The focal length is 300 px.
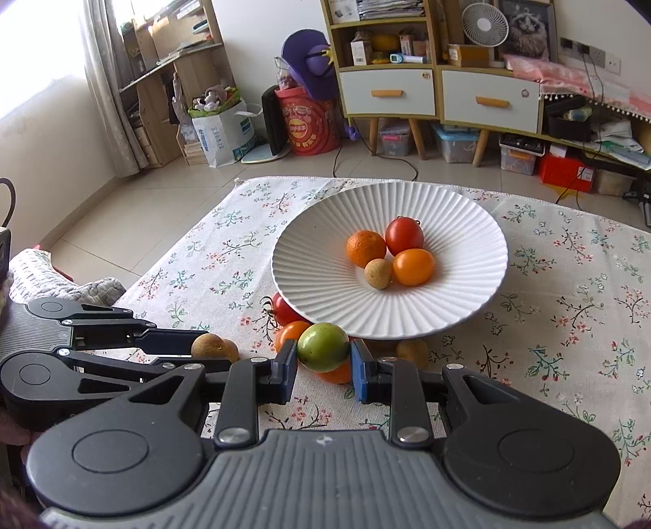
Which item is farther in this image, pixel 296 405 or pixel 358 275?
pixel 358 275

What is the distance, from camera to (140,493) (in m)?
0.034

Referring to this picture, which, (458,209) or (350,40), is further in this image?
(350,40)

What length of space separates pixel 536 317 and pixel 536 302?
0.061 feet

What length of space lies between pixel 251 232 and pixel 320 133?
107.1cm

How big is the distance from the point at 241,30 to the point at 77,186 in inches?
61.21

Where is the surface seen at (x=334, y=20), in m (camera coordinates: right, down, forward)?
(0.045, -0.961, 0.836)

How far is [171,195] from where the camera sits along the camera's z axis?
57.09 inches

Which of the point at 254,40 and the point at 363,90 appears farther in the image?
the point at 254,40

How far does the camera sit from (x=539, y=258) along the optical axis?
26.0 cm

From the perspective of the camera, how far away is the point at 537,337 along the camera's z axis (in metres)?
0.201

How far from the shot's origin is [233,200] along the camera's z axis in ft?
1.540

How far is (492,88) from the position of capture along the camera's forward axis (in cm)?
76.0

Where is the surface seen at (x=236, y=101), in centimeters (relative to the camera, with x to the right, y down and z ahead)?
(-46.1, -93.3, 137.5)

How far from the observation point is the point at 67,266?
1188 mm

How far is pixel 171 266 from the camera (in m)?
0.377

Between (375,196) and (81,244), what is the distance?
1762 mm
